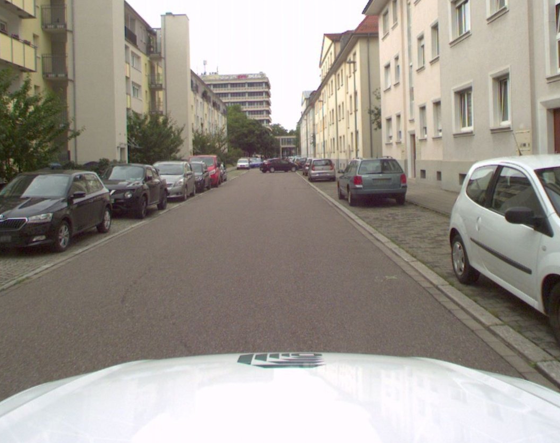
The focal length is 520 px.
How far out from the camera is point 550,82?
1151 cm

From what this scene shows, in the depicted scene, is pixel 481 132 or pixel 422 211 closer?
pixel 422 211

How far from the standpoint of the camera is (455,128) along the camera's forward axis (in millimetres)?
17666

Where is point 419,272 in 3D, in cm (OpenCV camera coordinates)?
(180, 63, 687)

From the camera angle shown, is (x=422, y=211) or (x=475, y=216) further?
(x=422, y=211)

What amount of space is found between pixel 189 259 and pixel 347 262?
246cm

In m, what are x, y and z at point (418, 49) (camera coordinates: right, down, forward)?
(6.30, -7.70, 22.86)

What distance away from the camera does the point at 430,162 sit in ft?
71.9

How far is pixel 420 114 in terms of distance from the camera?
2325 centimetres

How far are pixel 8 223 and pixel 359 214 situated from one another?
8.23 m

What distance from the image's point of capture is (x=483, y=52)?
14.7 metres

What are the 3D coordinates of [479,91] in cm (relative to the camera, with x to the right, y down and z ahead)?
(598, -388, 1529)

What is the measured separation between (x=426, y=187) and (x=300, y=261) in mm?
13935

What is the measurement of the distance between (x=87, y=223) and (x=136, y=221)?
3.77 metres

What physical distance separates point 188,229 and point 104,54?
1995cm

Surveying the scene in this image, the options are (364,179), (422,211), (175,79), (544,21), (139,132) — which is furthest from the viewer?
(175,79)

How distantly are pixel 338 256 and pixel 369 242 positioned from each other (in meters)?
1.41

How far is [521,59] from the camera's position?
12513 millimetres

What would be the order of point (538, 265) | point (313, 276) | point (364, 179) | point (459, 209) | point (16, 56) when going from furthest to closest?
point (16, 56)
point (364, 179)
point (313, 276)
point (459, 209)
point (538, 265)

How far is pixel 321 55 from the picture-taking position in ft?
209

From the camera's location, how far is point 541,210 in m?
5.20

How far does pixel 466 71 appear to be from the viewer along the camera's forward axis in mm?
16128
